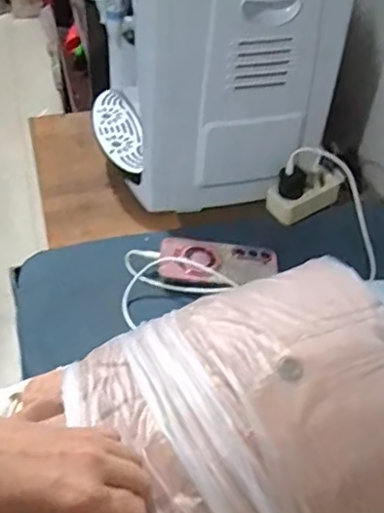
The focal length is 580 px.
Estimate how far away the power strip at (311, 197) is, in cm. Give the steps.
Endpoints: (268, 212), (342, 175)
Actual span ≈ 13.0 cm
Span in the image = sqrt((342 - 268)^2 + (212 - 175)^2) = 83 px
Depth = focal length * actual span / span in the image = 580 * 13.0 / 83 = 90.8 cm
